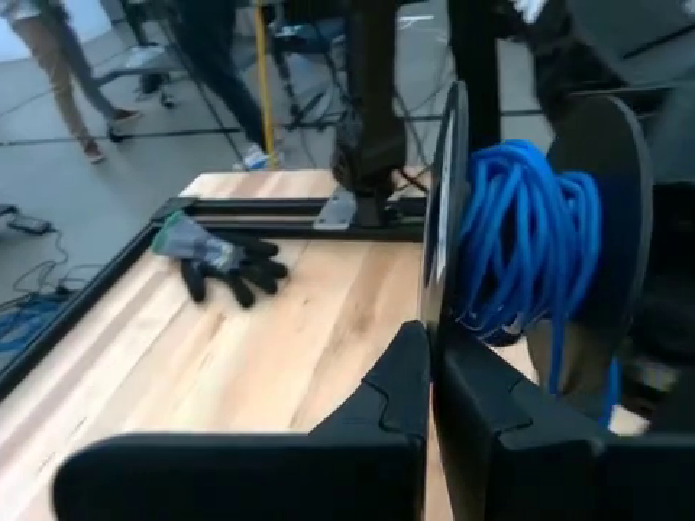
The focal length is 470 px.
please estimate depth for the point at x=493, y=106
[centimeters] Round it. It's about 91 cm away.
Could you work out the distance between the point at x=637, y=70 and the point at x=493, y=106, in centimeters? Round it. ~77 cm
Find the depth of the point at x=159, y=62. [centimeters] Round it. It's about 316 cm away.
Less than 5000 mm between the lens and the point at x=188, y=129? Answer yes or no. Yes
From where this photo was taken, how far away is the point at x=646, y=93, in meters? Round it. Its depth is about 0.18 m.
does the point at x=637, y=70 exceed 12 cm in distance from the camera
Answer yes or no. Yes
